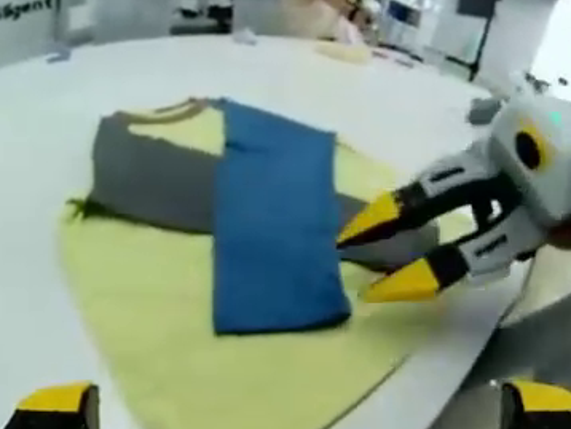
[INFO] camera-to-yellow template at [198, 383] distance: 17cm
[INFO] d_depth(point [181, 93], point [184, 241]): 28cm
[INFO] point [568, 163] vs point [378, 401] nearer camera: point [568, 163]
